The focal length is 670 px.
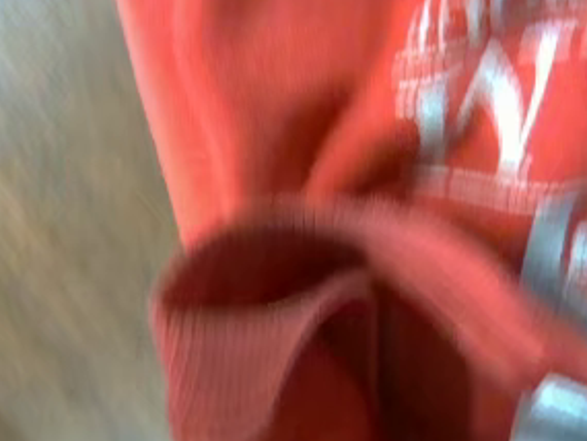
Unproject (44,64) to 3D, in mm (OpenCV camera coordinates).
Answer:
(-61, -38, 171)

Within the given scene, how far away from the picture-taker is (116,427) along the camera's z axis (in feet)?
0.635

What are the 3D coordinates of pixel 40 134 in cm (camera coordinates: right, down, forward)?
(-6.4, -2.2, 17.6)

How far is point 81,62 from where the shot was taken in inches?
6.63

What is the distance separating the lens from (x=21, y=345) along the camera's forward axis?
19.3cm

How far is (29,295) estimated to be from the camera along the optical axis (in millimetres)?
188

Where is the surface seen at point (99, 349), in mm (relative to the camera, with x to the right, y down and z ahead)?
(-54, 36, 188)

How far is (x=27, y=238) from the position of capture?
0.602ft

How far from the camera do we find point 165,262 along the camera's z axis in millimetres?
177

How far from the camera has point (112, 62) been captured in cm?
16.7

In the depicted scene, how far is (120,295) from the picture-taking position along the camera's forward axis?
18.2cm

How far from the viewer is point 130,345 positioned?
7.31 inches
